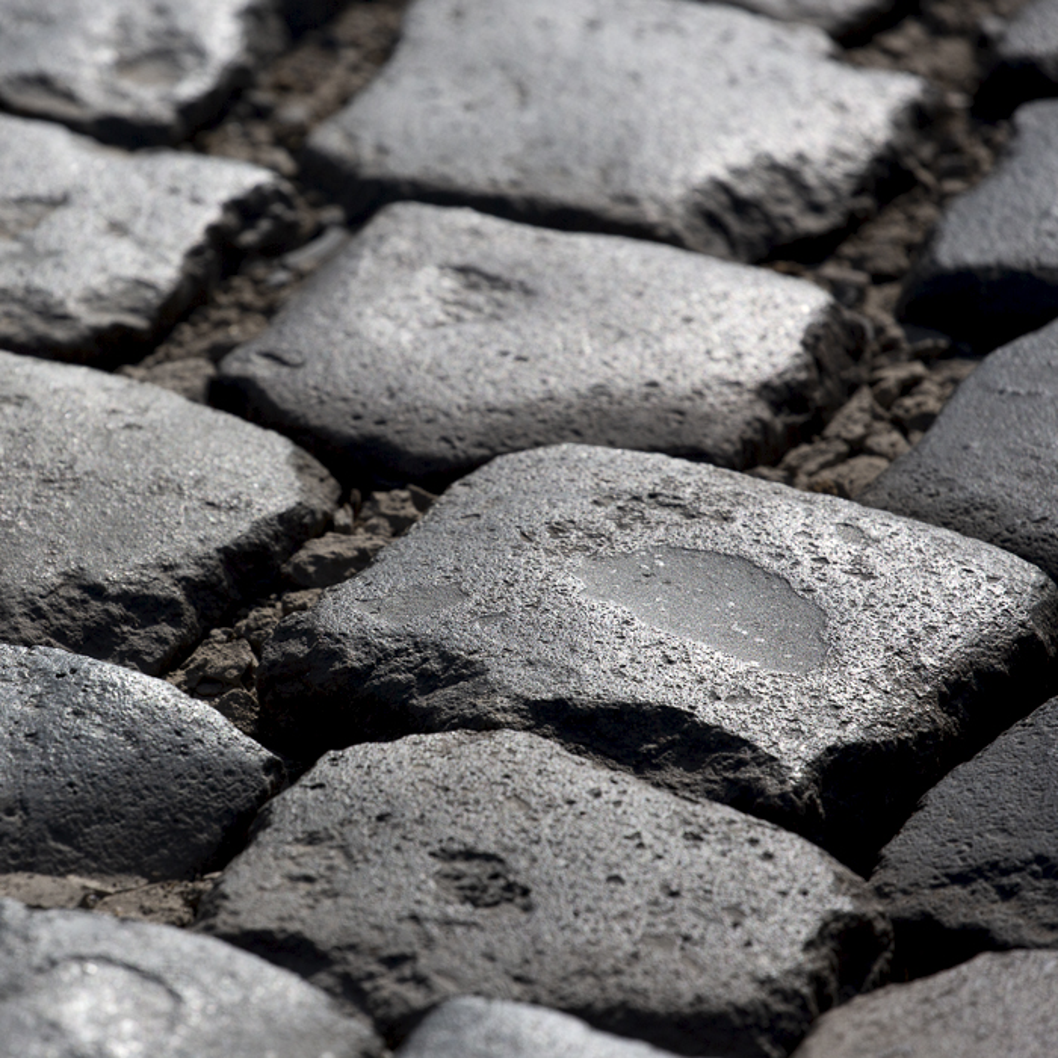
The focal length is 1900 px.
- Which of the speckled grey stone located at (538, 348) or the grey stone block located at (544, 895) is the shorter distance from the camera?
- the grey stone block
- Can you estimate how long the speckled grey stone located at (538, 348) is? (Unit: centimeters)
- 14.1 cm
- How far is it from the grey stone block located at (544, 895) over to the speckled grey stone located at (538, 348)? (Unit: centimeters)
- 15.0 cm
